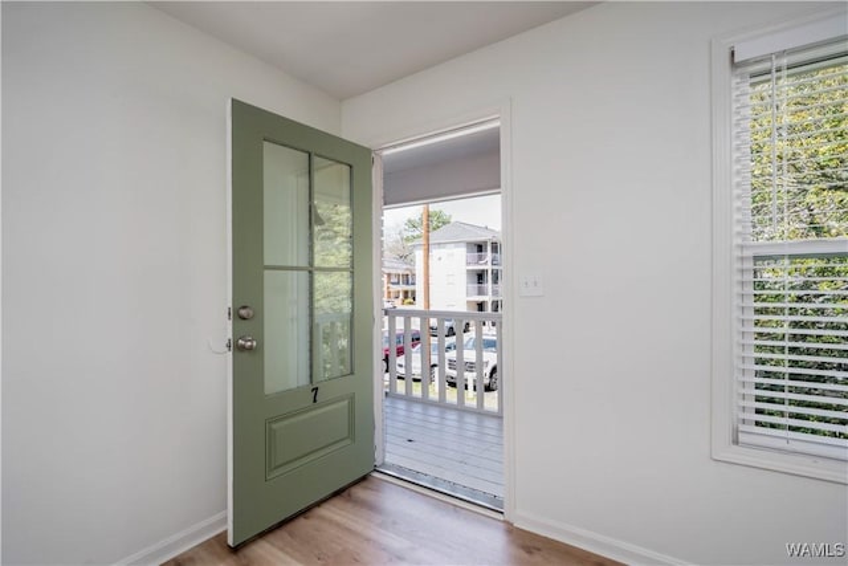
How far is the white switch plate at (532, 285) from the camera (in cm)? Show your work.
Edge pixels: (519, 285), (542, 285)
Real size: about 11.8 cm
Apparent size = 542 - 519 = 23 px
Focal length: about 410 px
Distance = focal length * real size / apparent size = 410 * 11.8 / 23 = 210.3 cm
